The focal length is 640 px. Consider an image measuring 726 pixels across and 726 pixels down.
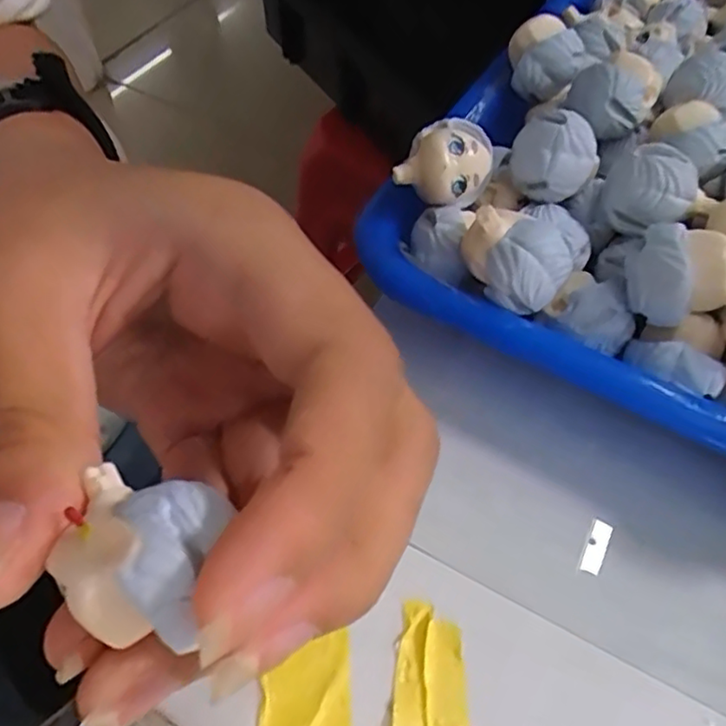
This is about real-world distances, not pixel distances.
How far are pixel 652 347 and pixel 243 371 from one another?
0.104 m

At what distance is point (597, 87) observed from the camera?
0.195 meters

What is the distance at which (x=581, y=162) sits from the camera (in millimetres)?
174

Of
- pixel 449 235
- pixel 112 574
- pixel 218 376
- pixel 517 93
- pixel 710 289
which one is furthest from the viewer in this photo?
pixel 517 93

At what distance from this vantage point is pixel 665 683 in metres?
0.144

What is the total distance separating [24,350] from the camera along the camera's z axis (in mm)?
101

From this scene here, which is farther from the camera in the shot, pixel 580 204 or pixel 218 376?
pixel 580 204

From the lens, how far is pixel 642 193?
0.169 m

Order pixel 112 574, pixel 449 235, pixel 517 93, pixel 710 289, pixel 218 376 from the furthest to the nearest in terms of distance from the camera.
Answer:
pixel 517 93 → pixel 449 235 → pixel 710 289 → pixel 218 376 → pixel 112 574

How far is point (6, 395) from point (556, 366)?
12.1cm

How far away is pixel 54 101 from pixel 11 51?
123 millimetres

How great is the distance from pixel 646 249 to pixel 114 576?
0.133 m

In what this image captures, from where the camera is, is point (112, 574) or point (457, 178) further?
point (457, 178)

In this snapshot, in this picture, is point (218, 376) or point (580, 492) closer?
point (218, 376)

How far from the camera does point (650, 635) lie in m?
0.150

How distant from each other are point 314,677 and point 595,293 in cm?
11.6

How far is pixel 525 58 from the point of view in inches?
8.32

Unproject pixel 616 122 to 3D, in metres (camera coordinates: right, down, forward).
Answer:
(0.078, -0.074, 0.195)

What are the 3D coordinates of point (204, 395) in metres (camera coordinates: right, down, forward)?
(-0.032, 0.007, 0.128)

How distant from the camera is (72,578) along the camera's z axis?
0.086 meters

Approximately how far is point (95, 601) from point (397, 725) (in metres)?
0.079

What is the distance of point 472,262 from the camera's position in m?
0.166

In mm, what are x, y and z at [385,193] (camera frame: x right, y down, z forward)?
(6, -48, 181)
